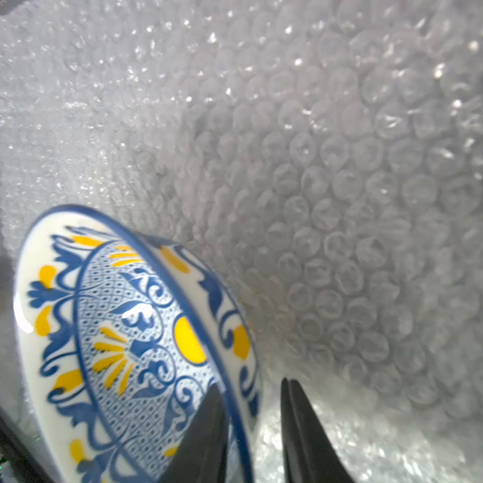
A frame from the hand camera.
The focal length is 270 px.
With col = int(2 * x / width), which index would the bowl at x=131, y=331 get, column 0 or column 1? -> Column 0.
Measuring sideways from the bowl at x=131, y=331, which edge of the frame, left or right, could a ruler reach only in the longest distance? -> Right.
